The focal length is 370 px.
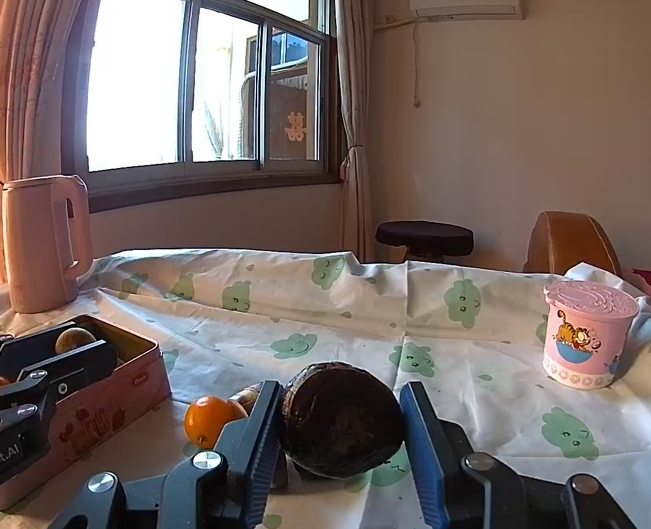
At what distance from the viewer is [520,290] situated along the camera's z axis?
0.396m

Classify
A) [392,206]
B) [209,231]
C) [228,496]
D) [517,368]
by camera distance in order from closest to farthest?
[228,496]
[517,368]
[209,231]
[392,206]

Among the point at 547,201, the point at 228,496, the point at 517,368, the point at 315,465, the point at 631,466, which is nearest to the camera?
the point at 228,496

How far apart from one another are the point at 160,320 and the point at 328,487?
1.040ft

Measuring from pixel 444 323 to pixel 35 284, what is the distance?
0.603 metres

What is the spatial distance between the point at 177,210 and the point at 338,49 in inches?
60.76

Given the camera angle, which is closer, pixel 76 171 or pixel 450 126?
pixel 76 171

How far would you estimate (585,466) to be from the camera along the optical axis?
0.176 m

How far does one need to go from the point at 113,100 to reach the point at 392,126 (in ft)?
6.210

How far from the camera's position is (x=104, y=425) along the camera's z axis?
0.216 meters

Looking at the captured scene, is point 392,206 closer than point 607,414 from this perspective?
No

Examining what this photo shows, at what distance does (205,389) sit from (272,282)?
199mm

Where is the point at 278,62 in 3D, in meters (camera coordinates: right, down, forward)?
(-0.298, -1.253, 1.990)

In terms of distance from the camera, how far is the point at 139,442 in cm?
22.0

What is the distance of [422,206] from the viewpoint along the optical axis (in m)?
2.504

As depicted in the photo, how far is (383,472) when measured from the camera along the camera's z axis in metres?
0.195

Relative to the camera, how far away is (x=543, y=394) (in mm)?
268

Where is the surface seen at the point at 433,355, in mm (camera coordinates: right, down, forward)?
(108, 91, 347)

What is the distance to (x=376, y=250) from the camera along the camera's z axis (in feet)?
8.299

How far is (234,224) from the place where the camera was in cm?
174.6

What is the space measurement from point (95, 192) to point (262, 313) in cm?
110.0

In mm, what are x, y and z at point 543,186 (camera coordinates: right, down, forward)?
(1382, -527, 1997)

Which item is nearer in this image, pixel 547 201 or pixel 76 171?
pixel 76 171
